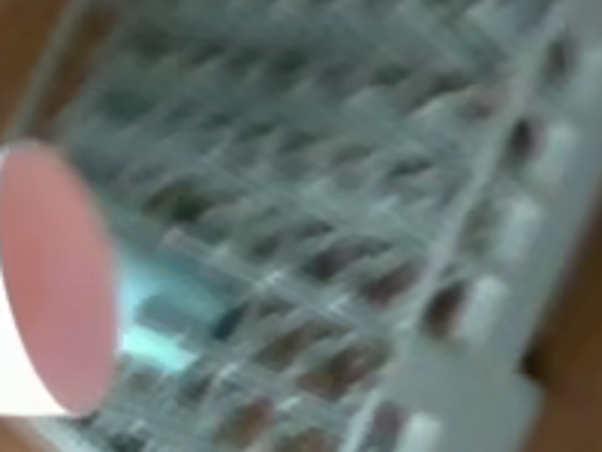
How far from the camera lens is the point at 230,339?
61.9cm

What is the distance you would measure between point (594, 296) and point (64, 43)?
1.632 ft

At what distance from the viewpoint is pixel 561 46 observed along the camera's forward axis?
44.4 cm

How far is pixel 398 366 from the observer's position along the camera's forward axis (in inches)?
16.39

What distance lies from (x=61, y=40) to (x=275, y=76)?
24.4 cm

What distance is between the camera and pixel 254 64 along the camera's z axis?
0.659m

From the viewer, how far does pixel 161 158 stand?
695mm

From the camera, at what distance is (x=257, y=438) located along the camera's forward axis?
578 millimetres

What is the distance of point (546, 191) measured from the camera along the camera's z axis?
44.7 centimetres

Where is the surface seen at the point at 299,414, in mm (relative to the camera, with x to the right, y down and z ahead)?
(0, 108, 555)

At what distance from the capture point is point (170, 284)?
0.626 metres

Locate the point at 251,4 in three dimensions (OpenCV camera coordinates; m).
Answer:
(-0.032, -0.147, 0.679)

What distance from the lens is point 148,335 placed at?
63.7 cm

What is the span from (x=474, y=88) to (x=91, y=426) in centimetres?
36.6

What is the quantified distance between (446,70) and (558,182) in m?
0.105

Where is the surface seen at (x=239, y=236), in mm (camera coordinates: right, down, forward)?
(-37, 8, 615)
